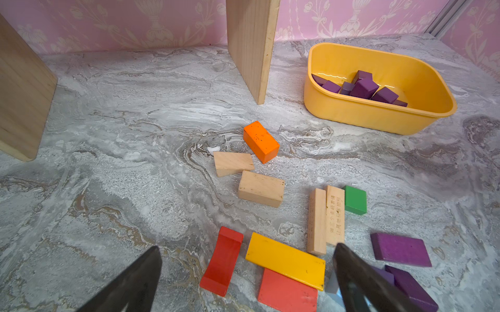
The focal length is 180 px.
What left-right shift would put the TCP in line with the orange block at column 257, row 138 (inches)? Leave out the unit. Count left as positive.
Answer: -0.6
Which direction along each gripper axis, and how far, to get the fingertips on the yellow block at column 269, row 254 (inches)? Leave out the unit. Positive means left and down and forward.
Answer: [-1.0, +4.1, +2.8]
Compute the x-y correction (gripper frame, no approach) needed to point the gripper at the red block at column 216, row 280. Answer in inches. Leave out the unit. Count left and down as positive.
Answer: [+1.3, +4.1]
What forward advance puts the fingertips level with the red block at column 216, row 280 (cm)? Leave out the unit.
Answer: 4.5
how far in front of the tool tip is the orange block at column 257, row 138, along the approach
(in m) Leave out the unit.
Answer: 0.194
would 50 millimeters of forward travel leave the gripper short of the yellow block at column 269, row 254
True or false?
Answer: true
